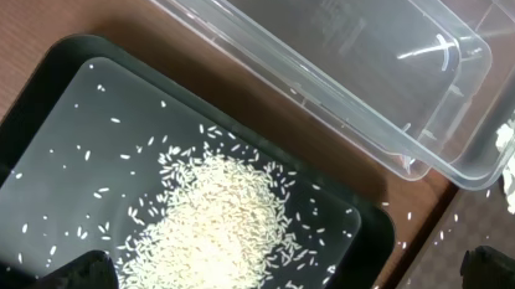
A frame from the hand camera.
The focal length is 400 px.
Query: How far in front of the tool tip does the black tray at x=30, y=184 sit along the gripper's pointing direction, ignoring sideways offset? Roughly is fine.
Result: 0.16 meters
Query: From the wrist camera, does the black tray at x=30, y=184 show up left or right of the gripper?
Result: left
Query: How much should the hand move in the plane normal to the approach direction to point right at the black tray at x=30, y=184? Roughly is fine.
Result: left 0.17 meters and down 0.08 meters
